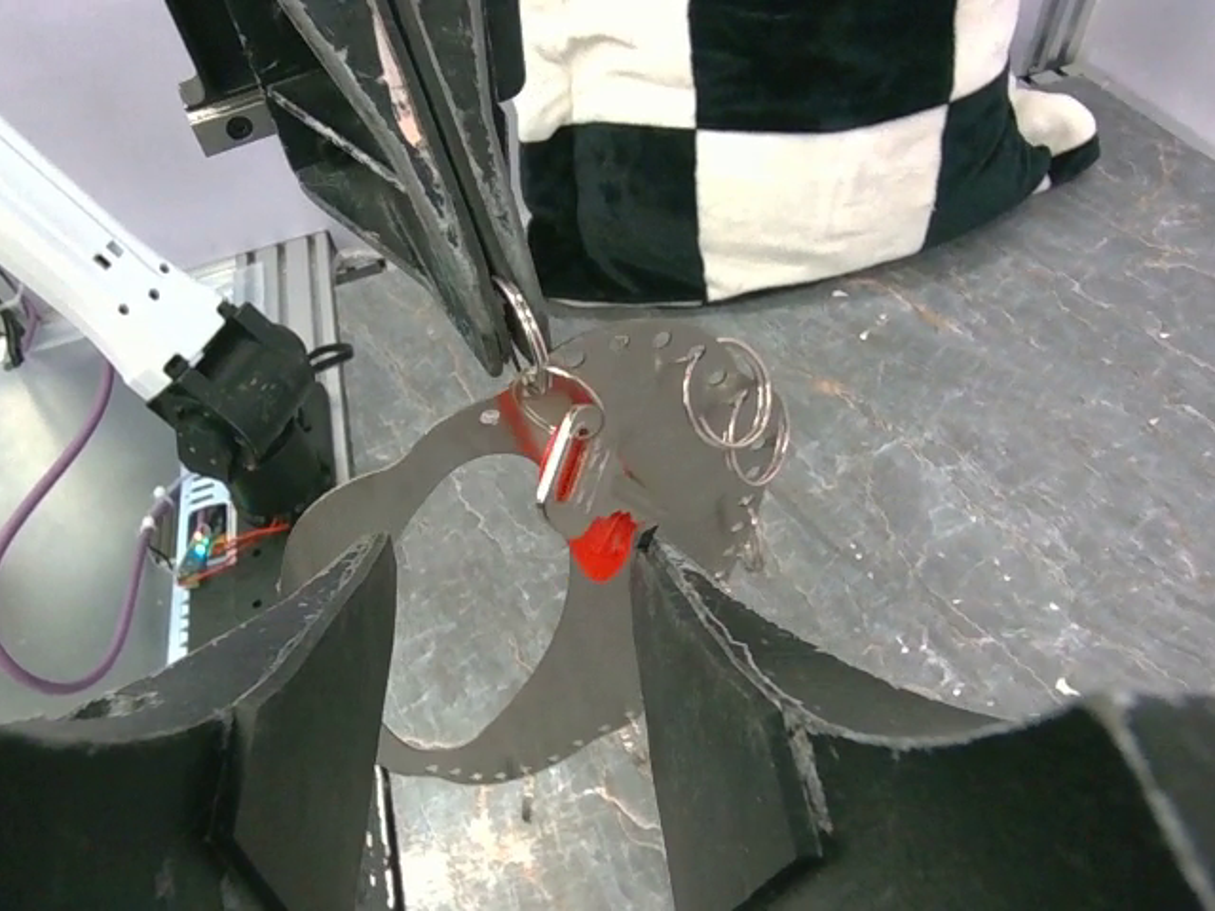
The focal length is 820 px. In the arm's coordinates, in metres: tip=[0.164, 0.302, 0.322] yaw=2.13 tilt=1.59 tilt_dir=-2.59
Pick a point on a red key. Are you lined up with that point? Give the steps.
Red key: pixel (568, 456)
Where the gripper would land if it went straight down: below the image
Gap right in the image ≈ 0.012 m
Gap up in the image ≈ 0.016 m
Image right, in the arm's axes = (cos(yaw), sin(yaw)) = (cos(2.13), sin(2.13)) = (-0.531, 0.848)
Image up, in the arm's axes = (-sin(yaw), cos(yaw)) = (-0.848, -0.531)
Move = gap right × image right + gap up × image up = 0.012 × (-0.531, 0.848) + 0.016 × (-0.848, -0.531) = (-0.020, 0.002) m
Goal = tip + move = (0.164, 0.302) + (-0.020, 0.002) = (0.144, 0.304) m
Length of the move = √((-0.020)² + 0.002²) = 0.02010 m
Lined up (within 0.02 m)? 0.02010 ≥ 0.02, so no
